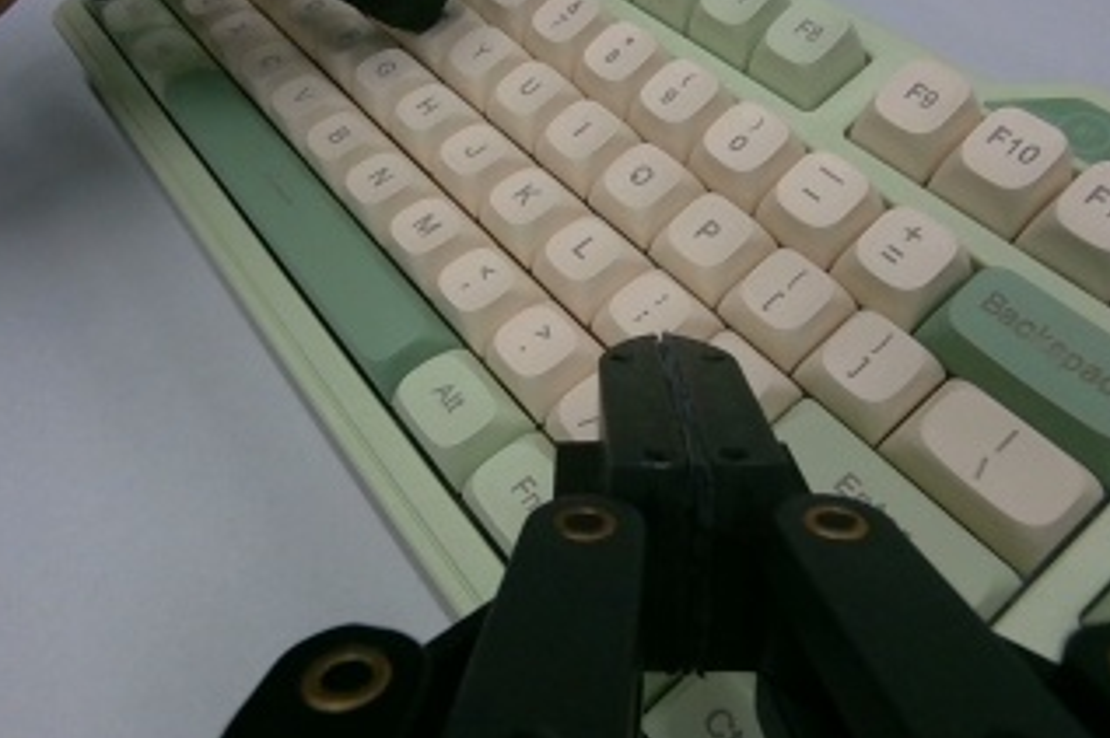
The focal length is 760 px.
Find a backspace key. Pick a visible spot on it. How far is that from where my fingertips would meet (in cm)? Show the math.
Where the fingertips would meet: pixel (654, 393), depth ≈ 11.2 cm
Backspace key: pixel (1062, 365), depth ≈ 11.4 cm
Forward = object depth - fingertip depth = 11.4 - 11.2 = 0.2 cm
Right of the fingertips ≈ 6.2 cm
Down from the fingertips ≈ -0.4 cm
Total distance = sqrt(forward^2 + right^2 + down^2) = sqrt(0.2^2 + 6.2^2 + (-0.4)^2) = 6.2 cm
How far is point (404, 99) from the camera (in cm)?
17.4
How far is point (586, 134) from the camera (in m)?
0.16
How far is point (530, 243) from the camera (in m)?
0.15
